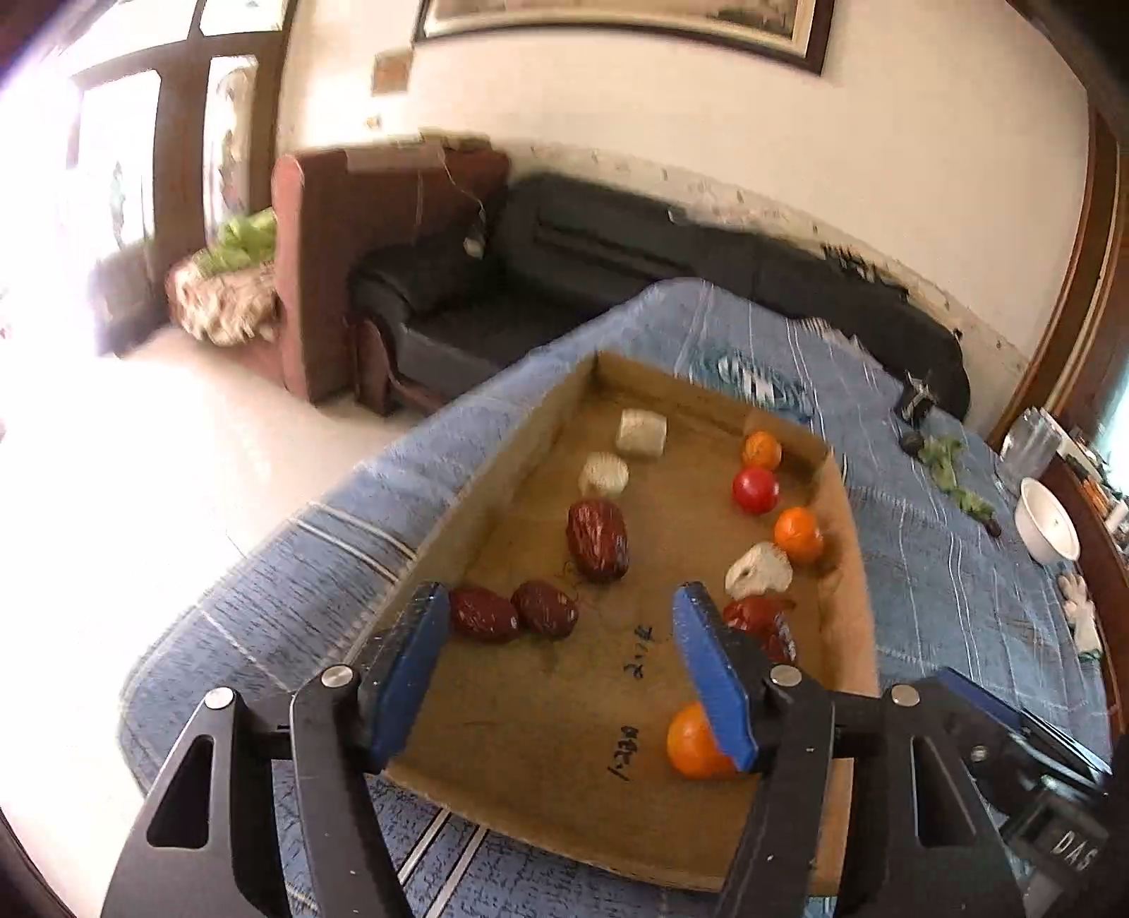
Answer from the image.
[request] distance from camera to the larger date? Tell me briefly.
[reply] In camera coordinates, the larger date has a depth of 19.7 cm.
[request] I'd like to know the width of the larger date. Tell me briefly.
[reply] In reality, the larger date is 2.8 cm wide.
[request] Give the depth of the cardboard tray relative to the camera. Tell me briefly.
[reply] Seen from the camera, the cardboard tray lies at a depth of 14.5 cm.
